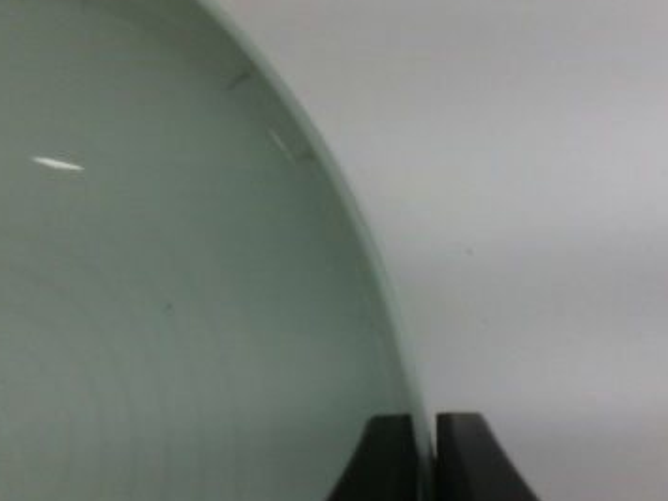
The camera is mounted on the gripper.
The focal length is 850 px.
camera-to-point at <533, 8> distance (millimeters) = 233
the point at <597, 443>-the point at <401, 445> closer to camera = point at <401, 445>
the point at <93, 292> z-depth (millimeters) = 157
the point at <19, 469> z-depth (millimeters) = 163
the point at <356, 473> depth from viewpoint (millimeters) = 97
